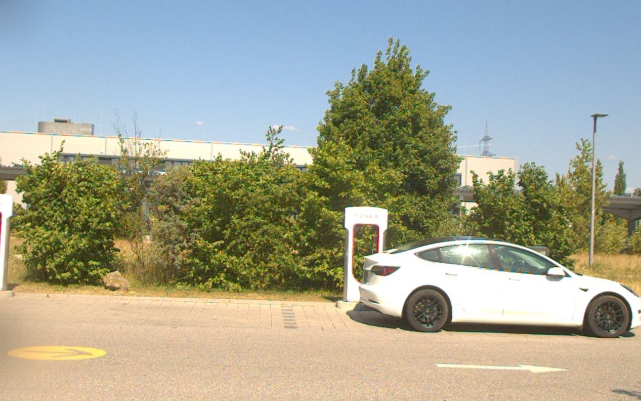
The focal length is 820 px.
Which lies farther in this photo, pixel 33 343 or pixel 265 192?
pixel 265 192

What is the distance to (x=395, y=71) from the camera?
2118cm

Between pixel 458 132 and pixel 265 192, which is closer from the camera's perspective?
pixel 265 192

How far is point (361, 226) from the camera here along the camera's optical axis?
17650 millimetres

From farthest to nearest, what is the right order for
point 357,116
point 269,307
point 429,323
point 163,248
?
point 357,116 → point 163,248 → point 269,307 → point 429,323

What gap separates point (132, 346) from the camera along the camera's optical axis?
953cm

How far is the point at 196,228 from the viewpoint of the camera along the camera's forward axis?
17.1 meters

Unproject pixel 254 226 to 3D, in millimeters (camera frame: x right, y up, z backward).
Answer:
(-1423, -524, -17664)

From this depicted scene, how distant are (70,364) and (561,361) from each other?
5.56m

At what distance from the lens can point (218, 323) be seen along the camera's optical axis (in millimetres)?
12646

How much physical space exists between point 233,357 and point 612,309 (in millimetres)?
7009

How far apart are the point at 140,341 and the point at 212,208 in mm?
7136

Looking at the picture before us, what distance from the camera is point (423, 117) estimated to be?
66.8ft

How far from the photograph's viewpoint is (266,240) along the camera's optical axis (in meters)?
17.3

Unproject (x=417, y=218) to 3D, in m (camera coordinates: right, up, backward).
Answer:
(2.36, -0.42, -20.15)

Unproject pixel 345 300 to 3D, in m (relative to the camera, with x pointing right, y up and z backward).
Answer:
(0.46, -1.77, -15.21)

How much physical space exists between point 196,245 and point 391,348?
793 cm

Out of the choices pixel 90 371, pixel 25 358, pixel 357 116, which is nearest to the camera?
pixel 90 371

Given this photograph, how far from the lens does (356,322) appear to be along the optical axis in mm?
13304

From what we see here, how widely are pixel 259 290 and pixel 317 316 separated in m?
3.56

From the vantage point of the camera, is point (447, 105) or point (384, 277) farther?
point (447, 105)

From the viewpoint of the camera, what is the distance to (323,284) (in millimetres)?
18685

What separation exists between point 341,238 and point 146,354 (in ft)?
30.2
